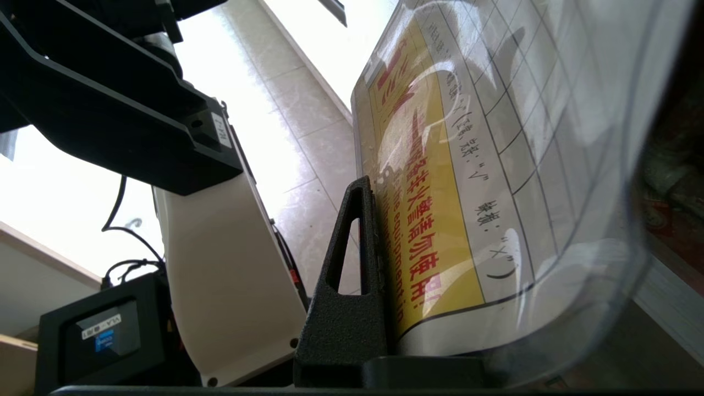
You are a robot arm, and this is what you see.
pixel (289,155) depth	1832 millimeters
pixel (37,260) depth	1063 millimeters
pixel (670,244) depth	367 millimeters
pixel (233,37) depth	2710 millimeters
